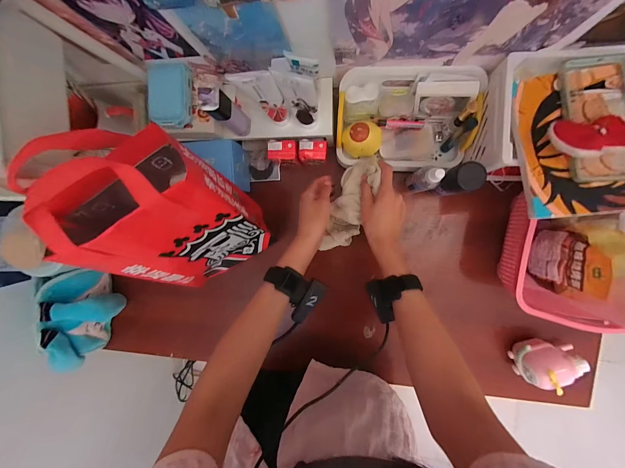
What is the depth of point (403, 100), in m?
0.41
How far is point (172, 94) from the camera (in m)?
0.41
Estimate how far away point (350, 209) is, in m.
0.45
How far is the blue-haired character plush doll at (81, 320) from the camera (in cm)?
57.7
